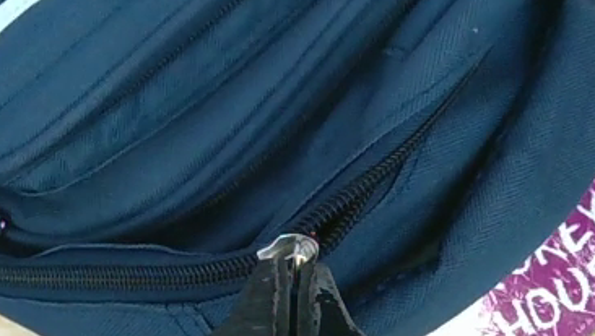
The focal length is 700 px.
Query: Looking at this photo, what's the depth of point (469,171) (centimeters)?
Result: 20.0 centimetres
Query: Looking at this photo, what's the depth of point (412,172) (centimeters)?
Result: 19.5 centimetres
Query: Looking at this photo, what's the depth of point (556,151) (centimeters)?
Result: 20.0 centimetres
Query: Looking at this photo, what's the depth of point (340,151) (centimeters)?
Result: 19.8 centimetres
